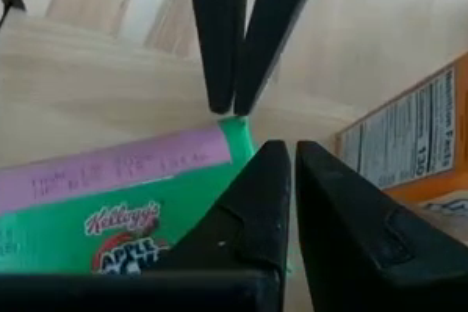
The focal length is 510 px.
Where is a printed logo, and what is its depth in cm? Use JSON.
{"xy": [118, 217], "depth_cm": 11.0}
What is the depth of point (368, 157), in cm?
22.3
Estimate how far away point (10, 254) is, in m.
0.10
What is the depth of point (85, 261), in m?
0.11
